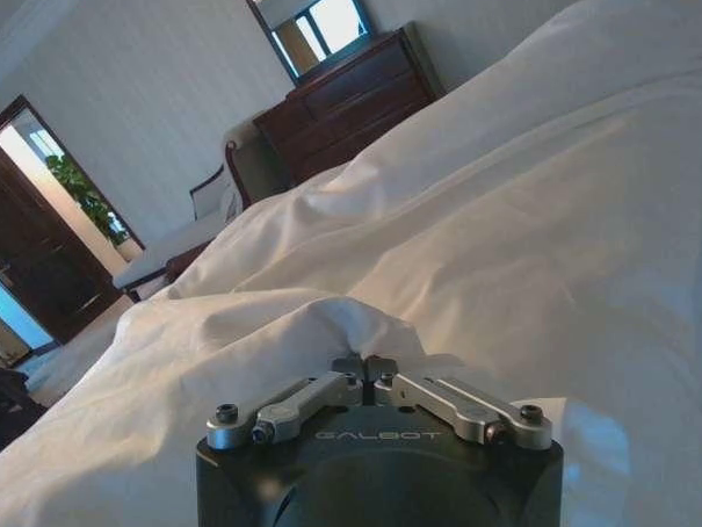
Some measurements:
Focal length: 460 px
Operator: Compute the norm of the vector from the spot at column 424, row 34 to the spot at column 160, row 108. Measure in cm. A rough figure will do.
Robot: roughly 222 centimetres
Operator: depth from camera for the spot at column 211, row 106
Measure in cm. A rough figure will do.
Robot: 365 centimetres or so.
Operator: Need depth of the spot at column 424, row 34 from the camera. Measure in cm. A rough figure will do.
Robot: I'd estimate 305 centimetres.
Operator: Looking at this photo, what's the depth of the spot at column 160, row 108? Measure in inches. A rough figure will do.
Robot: It's about 148 inches away.
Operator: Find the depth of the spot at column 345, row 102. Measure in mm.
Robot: It's 2920 millimetres away.
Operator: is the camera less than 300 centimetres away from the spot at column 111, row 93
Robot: No.
